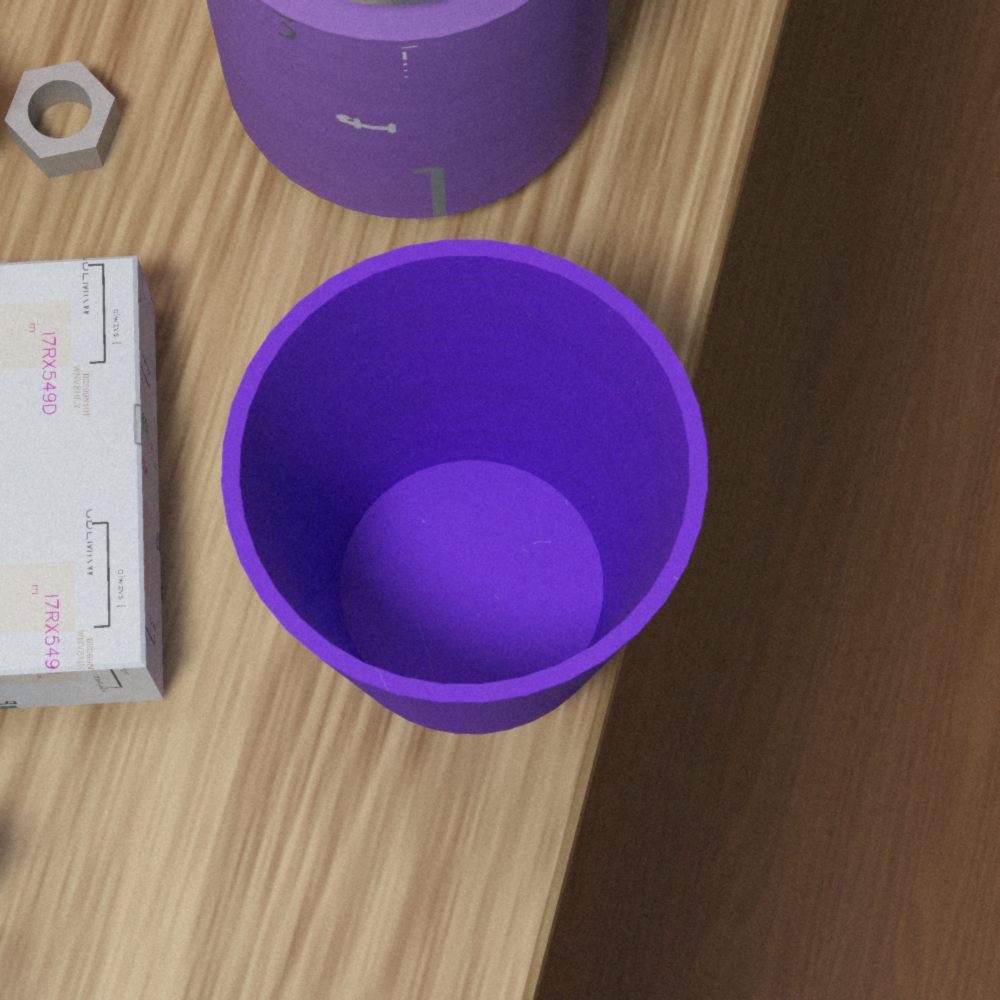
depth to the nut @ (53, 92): 55.9cm.
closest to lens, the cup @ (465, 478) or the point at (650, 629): The cup @ (465, 478).
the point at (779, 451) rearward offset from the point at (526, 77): 75.0cm.
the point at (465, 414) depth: 52.0cm.
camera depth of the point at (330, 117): 51.0cm.
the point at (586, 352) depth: 48.4cm.
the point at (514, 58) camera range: 49.4cm.
